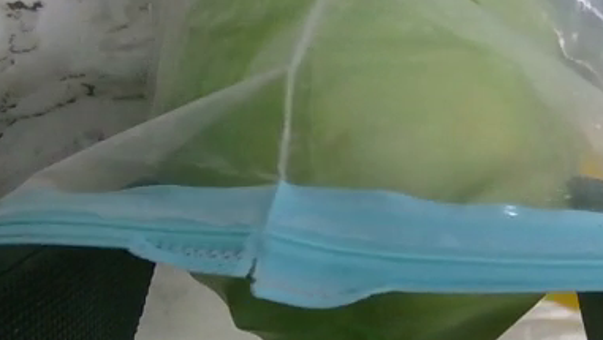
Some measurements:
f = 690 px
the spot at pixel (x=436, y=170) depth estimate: 4 inches
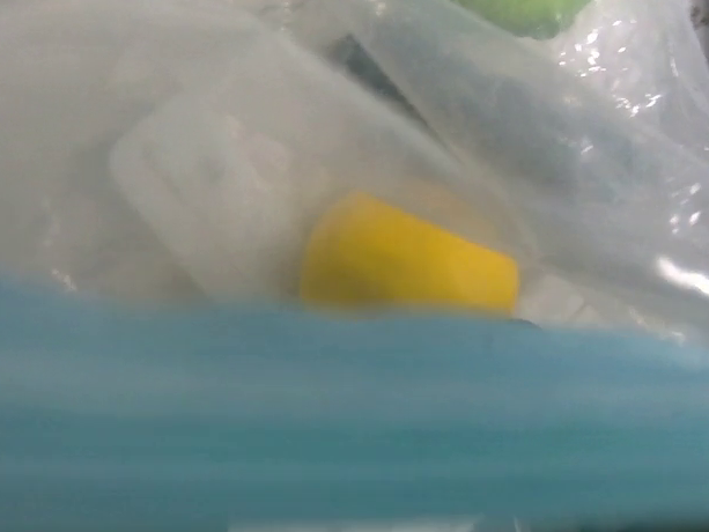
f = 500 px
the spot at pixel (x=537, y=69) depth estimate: 8 inches
